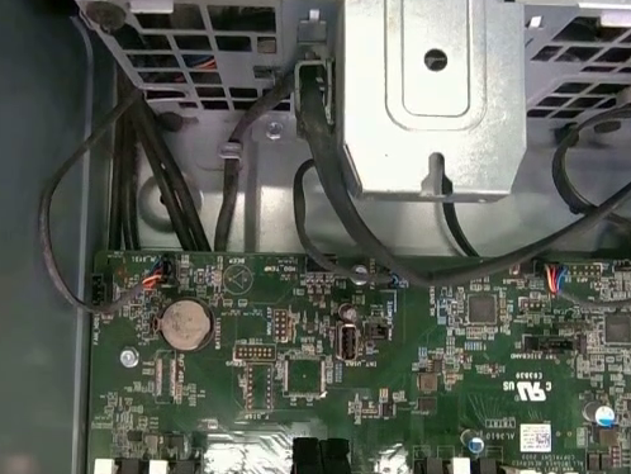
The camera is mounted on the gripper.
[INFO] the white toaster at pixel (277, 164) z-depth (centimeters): white toaster not visible
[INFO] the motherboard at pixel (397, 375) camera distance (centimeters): 20.7
